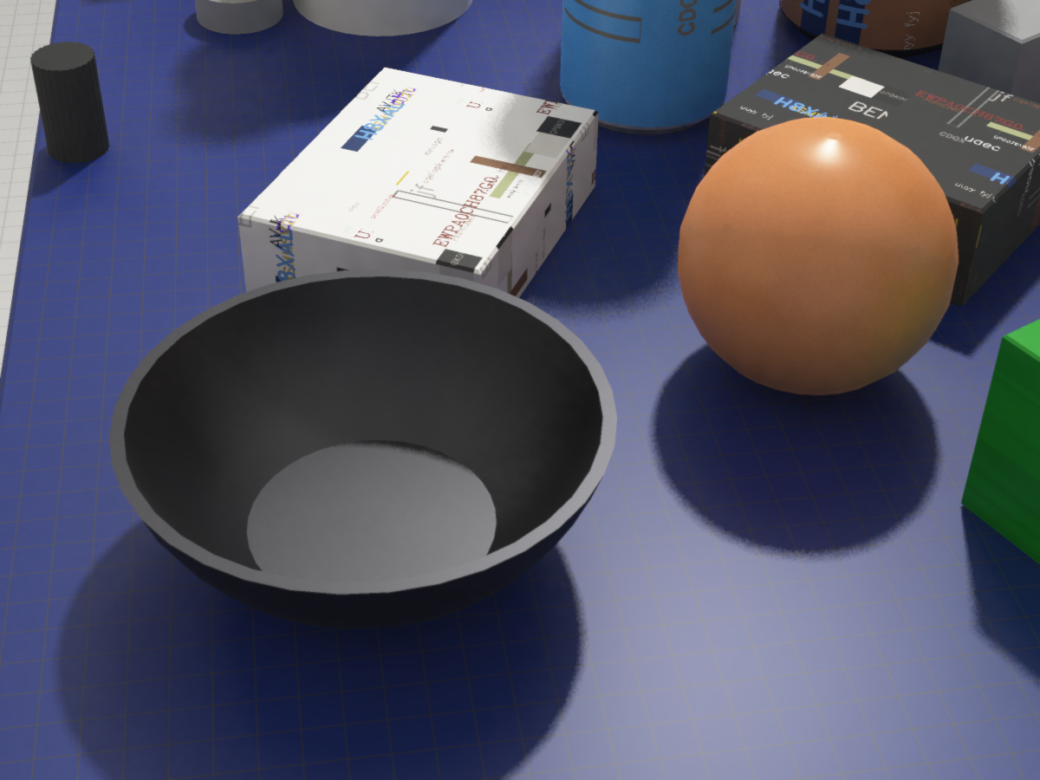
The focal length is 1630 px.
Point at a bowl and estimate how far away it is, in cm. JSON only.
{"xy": [364, 445], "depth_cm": 38.4}
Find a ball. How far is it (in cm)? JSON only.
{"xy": [817, 256], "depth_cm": 36.3}
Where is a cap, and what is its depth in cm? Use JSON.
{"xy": [70, 101], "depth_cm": 47.6}
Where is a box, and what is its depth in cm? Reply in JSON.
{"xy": [426, 186], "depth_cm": 43.2}
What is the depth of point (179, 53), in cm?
54.5
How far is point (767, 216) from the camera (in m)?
0.367
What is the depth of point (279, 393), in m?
0.382
